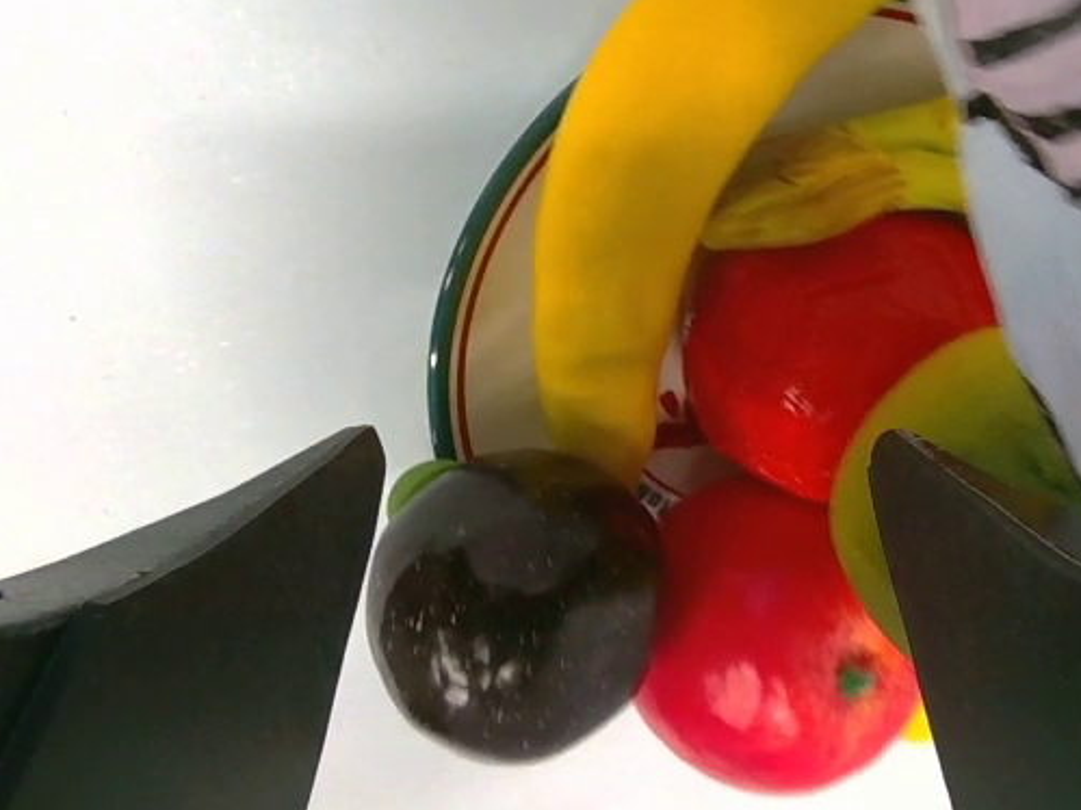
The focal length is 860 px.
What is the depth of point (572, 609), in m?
0.166
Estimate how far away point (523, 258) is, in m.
0.199
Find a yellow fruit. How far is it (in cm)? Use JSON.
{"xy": [965, 397], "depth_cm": 15.5}
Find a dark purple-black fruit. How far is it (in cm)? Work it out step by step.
Pixel: (518, 564)
Edges: (513, 451), (513, 761)
Apparent size = 761 - 451 = 310 px
Real size: about 6.2 cm
Distance from the camera = focal length * real size / apparent size = 860 * 6.2 / 310 = 17.2 cm
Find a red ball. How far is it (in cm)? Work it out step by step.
Pixel: (778, 689)
Edges: (674, 509), (828, 783)
Apparent size = sqrt((828 - 674)^2 + (783 - 509)^2) = 314 px
Real size: about 7.2 cm
Distance from the camera = focal length * real size / apparent size = 860 * 7.2 / 314 = 19.7 cm
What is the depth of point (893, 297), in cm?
17.5
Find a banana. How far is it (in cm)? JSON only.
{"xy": [696, 66], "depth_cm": 16.3}
